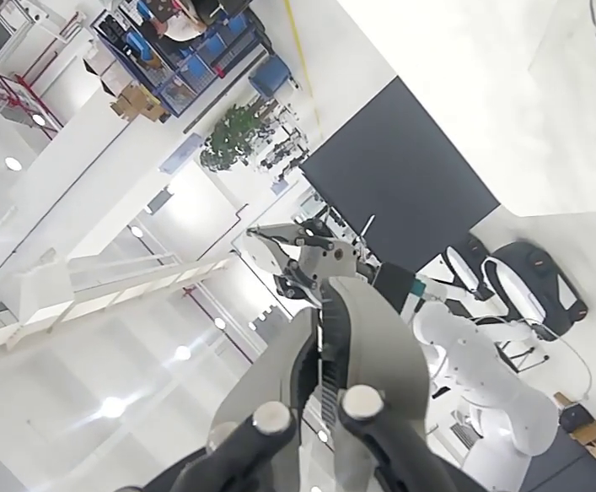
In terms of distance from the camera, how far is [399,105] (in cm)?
185.6

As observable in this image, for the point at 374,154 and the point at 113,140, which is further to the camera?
the point at 113,140

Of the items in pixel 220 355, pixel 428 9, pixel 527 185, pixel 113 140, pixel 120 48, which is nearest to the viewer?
pixel 428 9

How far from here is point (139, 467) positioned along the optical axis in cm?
439.5

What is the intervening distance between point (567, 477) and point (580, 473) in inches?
5.10

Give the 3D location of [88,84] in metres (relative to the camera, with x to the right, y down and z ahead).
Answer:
(-3.065, -2.400, 6.407)

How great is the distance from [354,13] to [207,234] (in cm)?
657.4

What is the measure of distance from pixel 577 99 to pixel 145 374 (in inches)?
230.62

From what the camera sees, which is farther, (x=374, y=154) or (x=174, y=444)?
(x=174, y=444)

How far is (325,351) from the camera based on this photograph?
113mm

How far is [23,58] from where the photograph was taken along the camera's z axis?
620.9cm

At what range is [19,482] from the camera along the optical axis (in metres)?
3.526

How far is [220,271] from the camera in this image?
7326mm

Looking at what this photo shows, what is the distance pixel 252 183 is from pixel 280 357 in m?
6.842

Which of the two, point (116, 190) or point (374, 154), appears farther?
point (116, 190)

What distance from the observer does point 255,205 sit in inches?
272.03

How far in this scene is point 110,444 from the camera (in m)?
4.372

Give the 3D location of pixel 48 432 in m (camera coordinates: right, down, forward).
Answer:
(-2.604, 1.945, 4.003)

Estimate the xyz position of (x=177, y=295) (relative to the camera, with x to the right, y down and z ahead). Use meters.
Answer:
(-1.992, 0.887, 7.134)

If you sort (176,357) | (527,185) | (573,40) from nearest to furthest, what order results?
(573,40) < (527,185) < (176,357)

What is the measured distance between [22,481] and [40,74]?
5.837m

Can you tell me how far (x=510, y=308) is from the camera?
286.3 centimetres

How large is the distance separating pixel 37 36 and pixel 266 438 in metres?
7.456
